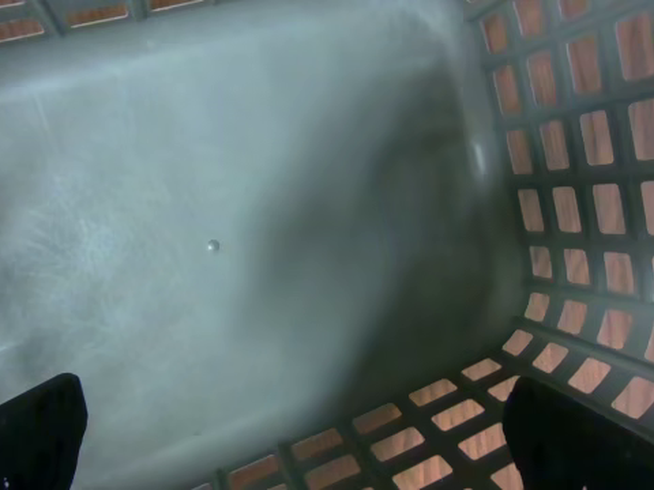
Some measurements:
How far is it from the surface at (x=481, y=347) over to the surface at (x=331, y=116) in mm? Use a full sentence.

The real-world distance between the surface at (x=481, y=347) and the surface at (x=331, y=116) is approximately 167 mm.

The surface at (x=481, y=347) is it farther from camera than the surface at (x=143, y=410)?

Yes.

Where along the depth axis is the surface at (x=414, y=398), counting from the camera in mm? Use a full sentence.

Seen from the camera, the surface at (x=414, y=398) lies at a depth of 255 mm.

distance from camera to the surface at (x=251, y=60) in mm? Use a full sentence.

The depth of the surface at (x=251, y=60) is 230 mm.

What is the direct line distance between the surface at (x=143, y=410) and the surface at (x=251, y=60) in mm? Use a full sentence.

The 3D distance between the surface at (x=143, y=410) and the surface at (x=251, y=60) comes to 195 mm.

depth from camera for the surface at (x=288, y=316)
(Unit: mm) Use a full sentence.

The camera is separated from the surface at (x=288, y=316) by 249 mm.

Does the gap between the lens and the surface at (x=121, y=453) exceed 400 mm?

No.

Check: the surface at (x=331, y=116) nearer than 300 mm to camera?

Yes.

